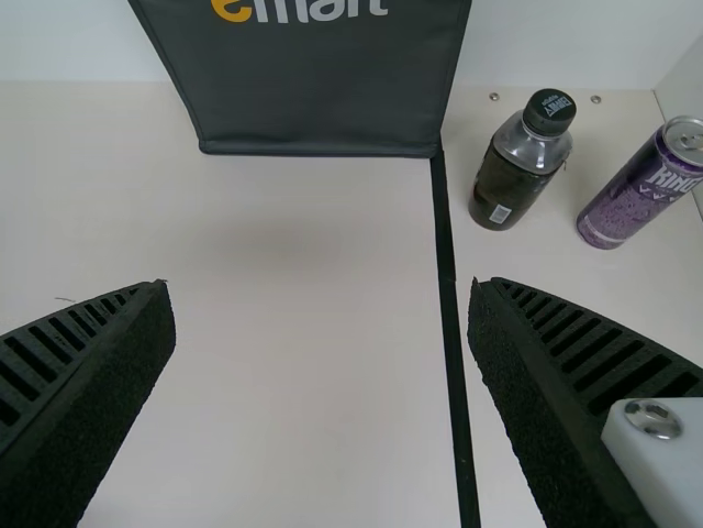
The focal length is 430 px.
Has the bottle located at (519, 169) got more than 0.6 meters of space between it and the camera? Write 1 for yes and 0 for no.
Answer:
0
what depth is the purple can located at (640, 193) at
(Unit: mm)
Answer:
The depth is 402 millimeters.
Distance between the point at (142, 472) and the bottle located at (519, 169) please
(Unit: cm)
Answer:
Somewhere around 44.1 centimeters.
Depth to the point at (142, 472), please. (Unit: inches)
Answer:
15.2 inches or so.
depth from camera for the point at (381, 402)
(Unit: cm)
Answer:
Roughly 41.8 centimeters from the viewpoint.
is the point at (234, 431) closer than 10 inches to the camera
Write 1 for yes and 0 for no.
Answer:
0
